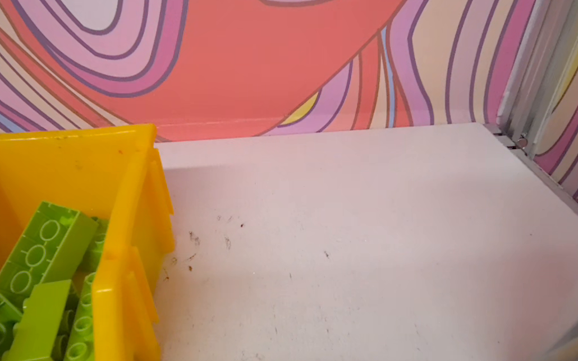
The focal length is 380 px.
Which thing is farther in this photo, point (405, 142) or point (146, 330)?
point (405, 142)

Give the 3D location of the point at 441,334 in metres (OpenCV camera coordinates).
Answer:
(0.089, 0.085, 0.211)

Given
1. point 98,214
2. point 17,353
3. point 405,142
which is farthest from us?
point 405,142

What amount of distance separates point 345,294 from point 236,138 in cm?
23.1

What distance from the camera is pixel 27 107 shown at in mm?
424

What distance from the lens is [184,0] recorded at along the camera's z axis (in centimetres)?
39.2

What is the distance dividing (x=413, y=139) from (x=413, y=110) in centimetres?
6.9

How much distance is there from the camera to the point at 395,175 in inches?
13.81

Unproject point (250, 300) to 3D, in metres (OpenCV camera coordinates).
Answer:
(-0.025, 0.073, 0.234)

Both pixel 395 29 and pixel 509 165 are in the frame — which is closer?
pixel 509 165

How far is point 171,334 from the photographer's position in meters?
0.21

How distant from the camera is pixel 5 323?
0.624ft

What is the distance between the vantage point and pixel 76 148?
0.25 metres

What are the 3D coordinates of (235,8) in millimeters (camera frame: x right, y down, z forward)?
(-53, -155, 398)

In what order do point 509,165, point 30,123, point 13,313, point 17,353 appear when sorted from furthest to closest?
point 30,123 → point 509,165 → point 13,313 → point 17,353

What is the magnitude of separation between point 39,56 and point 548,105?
1.780 feet

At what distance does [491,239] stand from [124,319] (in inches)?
9.97

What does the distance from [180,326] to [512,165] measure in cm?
32.6

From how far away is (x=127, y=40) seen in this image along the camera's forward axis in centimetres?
40.3

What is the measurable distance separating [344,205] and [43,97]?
0.34 m

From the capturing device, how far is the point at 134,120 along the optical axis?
439 mm

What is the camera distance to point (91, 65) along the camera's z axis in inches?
16.17

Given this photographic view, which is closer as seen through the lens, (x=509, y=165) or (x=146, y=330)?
(x=146, y=330)
